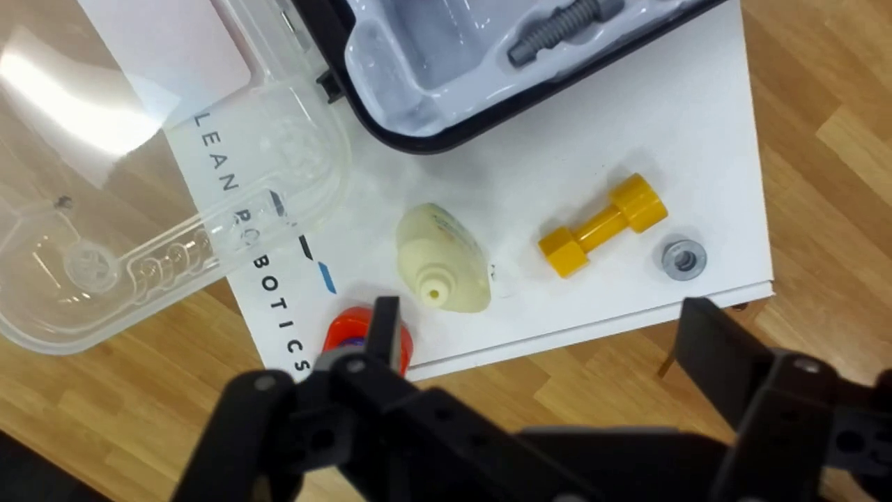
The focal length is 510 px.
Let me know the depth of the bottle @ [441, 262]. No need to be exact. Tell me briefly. I'd say 228 mm.
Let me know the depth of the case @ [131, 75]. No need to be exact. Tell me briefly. I'd say 279 mm.
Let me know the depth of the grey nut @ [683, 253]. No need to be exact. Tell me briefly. I'd say 303 mm.
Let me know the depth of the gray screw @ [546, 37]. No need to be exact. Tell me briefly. I'd say 226 mm.
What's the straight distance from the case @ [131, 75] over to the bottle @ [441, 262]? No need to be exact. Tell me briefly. I get 204 mm.
